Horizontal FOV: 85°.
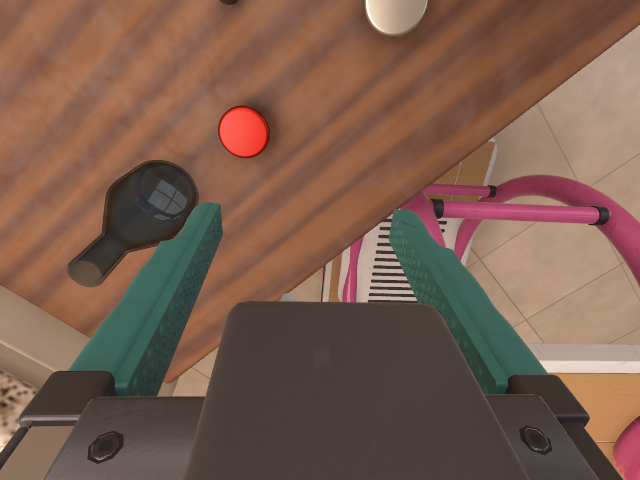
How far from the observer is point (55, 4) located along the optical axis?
0.329 meters

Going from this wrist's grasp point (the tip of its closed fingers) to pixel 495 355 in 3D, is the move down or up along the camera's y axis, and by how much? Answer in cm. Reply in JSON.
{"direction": "down", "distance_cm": 3.7}

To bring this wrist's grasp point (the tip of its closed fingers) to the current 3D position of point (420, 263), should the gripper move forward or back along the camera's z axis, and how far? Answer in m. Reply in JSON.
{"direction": "back", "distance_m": 0.038}

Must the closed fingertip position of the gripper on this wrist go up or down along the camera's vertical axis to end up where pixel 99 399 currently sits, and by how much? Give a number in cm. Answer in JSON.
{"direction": "down", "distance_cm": 3.6}

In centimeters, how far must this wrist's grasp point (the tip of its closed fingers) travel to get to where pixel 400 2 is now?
26.6

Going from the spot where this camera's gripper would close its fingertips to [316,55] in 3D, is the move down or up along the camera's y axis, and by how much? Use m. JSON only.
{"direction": "up", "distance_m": 0.181}

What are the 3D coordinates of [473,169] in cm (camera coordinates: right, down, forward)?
(47.8, -21.9, 108.6)

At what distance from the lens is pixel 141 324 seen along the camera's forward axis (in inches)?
3.48

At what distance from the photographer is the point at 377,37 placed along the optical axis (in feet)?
1.165

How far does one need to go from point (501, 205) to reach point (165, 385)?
678mm

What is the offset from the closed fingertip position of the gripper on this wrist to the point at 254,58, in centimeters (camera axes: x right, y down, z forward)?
(-6.1, -17.8, 19.0)

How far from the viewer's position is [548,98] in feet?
3.876

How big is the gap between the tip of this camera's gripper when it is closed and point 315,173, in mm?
260

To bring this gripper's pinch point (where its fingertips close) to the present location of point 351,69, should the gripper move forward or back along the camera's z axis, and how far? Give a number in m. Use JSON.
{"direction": "forward", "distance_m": 0.199}

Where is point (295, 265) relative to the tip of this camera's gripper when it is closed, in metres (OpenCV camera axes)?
(-0.028, 0.044, 0.310)

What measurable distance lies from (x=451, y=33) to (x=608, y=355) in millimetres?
358

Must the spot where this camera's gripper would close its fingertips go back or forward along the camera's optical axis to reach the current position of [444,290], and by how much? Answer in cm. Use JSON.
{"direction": "back", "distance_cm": 5.8}

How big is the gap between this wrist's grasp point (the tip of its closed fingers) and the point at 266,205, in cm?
27.5

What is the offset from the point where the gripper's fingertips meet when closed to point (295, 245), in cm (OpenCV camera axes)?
(-2.7, 1.6, 29.5)

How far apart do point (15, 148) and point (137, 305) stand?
0.428m
